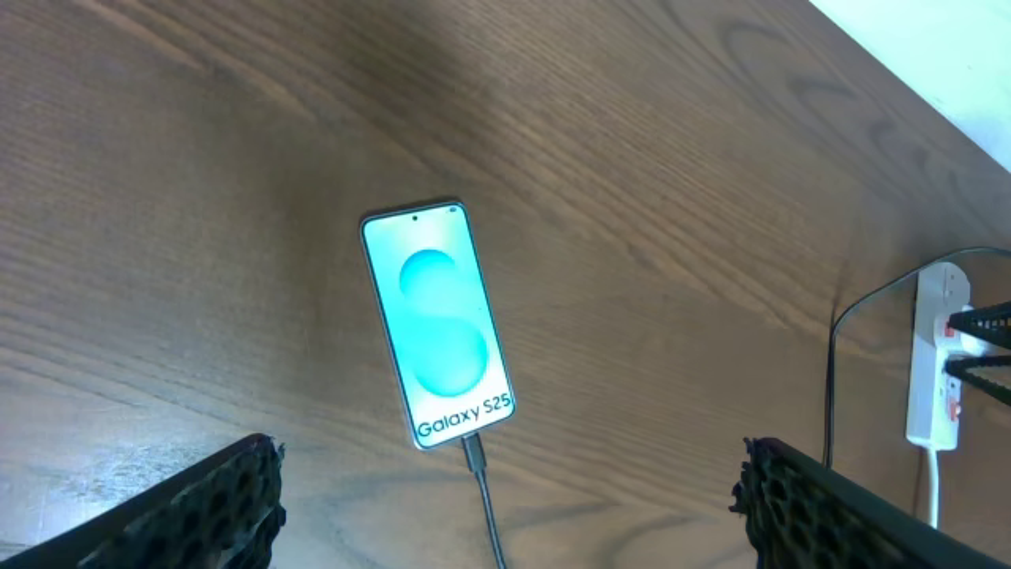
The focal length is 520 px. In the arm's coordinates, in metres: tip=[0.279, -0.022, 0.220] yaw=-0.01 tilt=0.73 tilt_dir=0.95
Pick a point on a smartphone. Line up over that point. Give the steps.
Smartphone: at (416, 236)
Spot straight below the gripper: (327, 384)
Offset right in the picture ≈ 0.046 m
Offset up in the picture ≈ 0.090 m
Picture right, in the arm's axes = (cos(yaw), sin(yaw)) = (cos(-0.01), sin(-0.01)) = (1.000, -0.010)
Picture up, in the arm's axes = (-sin(yaw), cos(yaw)) = (0.010, 1.000)
Move = offset right * picture right + offset up * picture up = 0.046 * (1.000, -0.010) + 0.090 * (0.010, 1.000) = (0.047, 0.090) m
New position = tip + move = (0.279, -0.022) + (0.047, 0.090) = (0.326, 0.068) m
Length of the move = sqrt(0.047^2 + 0.090^2) = 0.102 m
Lined up to begin with (within 0.02 m)? 0.102 >= 0.02, so no
